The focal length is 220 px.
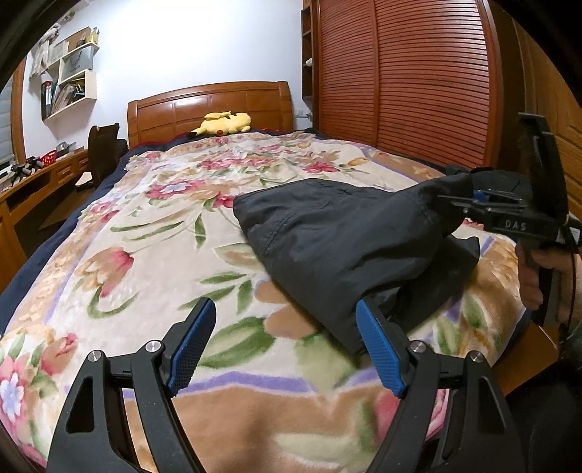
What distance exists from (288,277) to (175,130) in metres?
1.764

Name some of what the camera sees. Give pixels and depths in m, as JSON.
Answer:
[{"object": "floral blanket", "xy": [146, 233], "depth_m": 0.408}, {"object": "black garment", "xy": [338, 240], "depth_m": 0.207}]

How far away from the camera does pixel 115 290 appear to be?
10.53 inches

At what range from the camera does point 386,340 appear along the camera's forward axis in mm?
77

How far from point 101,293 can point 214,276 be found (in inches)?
7.71

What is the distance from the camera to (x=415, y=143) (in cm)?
82.0

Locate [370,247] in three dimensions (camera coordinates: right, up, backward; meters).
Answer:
(0.072, -0.003, -0.179)

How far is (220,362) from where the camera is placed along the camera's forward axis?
184 millimetres

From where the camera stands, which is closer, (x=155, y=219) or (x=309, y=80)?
(x=155, y=219)

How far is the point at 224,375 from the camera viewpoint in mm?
171

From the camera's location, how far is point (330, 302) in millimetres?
186

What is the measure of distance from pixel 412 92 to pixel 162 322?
1.175m

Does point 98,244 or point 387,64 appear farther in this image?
point 387,64

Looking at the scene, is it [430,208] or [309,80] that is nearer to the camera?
[430,208]

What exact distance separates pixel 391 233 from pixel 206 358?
0.673ft

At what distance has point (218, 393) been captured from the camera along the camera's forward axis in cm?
15.4

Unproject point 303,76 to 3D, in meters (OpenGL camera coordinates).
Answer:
(0.174, 1.556, -1.648)

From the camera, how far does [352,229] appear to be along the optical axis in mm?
204
